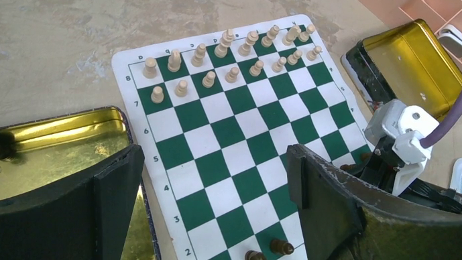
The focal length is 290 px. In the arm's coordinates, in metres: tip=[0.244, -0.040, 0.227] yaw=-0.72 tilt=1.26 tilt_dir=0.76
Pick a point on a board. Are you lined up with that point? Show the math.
Board: pixel (216, 134)
Spot straight below the gripper: (175, 195)
Offset right in the picture ≈ 0.047 m
Offset up in the picture ≈ 0.078 m
Picture right, in the arm's axes = (cos(yaw), sin(yaw)) = (cos(-0.72), sin(-0.72)) = (0.752, -0.659)
Picture up, in the arm's axes = (-sin(yaw), cos(yaw)) = (0.659, 0.752)
Move = offset right × picture right + offset up × picture up = 0.047 × (0.752, -0.659) + 0.078 × (0.659, 0.752) = (0.087, 0.028) m
Goal = tip + move = (0.244, -0.040) + (0.087, 0.028) = (0.331, -0.012) m
Length of the move = √(0.087² + 0.028²) = 0.091 m
Lined up (within 0.02 m)? 0.091 ≥ 0.02, so no
